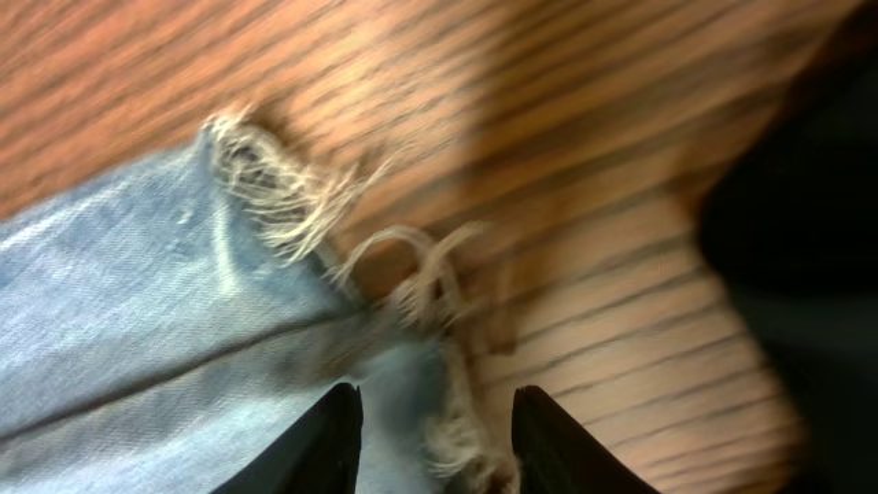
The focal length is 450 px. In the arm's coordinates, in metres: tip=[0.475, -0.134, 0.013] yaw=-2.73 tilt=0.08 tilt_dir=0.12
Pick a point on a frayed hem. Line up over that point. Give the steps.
Frayed hem: pixel (410, 280)
Going straight down, the gripper lands at: (438, 369)
Error right in the picture ≈ -0.007 m
Error up in the picture ≈ 0.022 m
Picture right, in the arm's axes = (cos(yaw), sin(yaw)) = (cos(-2.73), sin(-2.73)) = (-0.916, -0.400)
Picture up, in the arm's axes = (-sin(yaw), cos(yaw)) = (0.400, -0.916)
Move = error right * picture right + error up * picture up = -0.007 * (-0.916, -0.400) + 0.022 * (0.400, -0.916) = (0.015, -0.017) m
New position = tip + move = (0.475, -0.134) + (0.015, -0.017) = (0.490, -0.151) m
Length of the move = sqrt(0.015^2 + (-0.017)^2) = 0.023 m
Lined up to begin with (within 0.02 m)? 0.023 >= 0.02, so no
